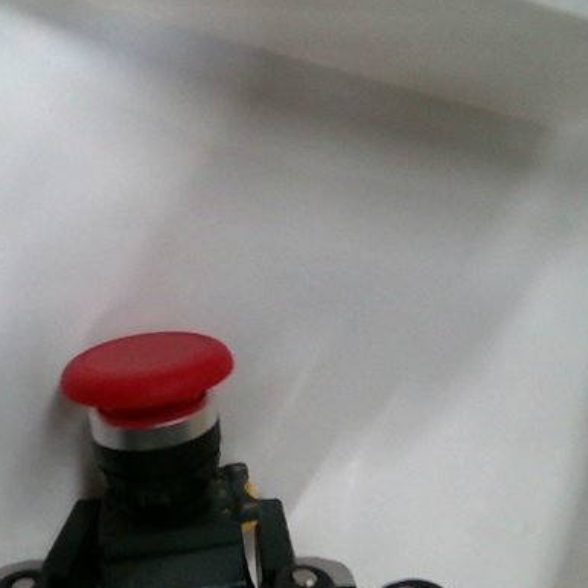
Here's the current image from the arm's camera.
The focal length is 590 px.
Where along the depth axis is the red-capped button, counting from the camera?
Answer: 12.5 cm
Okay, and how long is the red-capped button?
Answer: 3.6 cm
